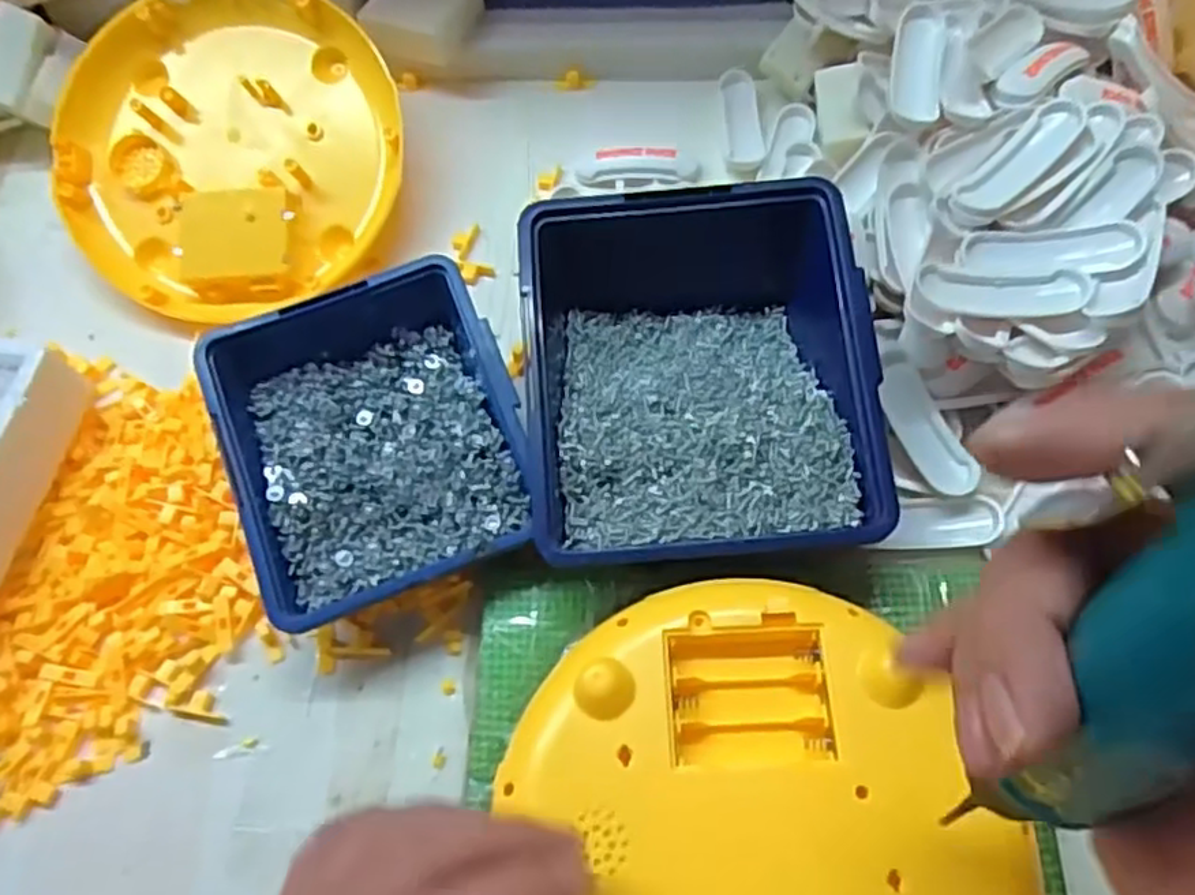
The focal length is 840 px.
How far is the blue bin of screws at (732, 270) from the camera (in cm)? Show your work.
Edge pixels: (707, 187), (707, 557)
True size ≈ 17.0 cm
Size in the image = 557 - 187 = 370 px
Distance = focal length · true size / size in the image = 840 · 17.0 / 370 = 38.6 cm
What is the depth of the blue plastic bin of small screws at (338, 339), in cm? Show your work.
Edge pixels: (319, 295), (419, 585)
True size ≈ 13.6 cm
Size in the image = √((419 - 319)² + (585 - 295)²) = 307 px
Distance = focal length · true size / size in the image = 840 · 13.6 / 307 = 37.2 cm
